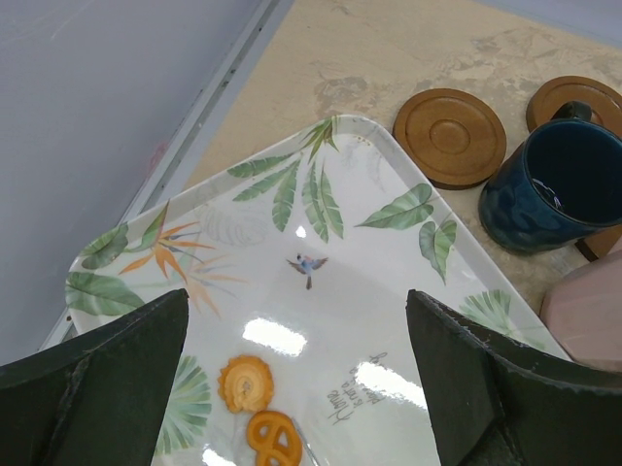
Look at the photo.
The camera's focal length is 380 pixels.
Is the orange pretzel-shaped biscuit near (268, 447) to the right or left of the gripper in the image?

left

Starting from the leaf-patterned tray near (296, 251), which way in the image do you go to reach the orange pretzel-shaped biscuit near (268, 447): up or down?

down

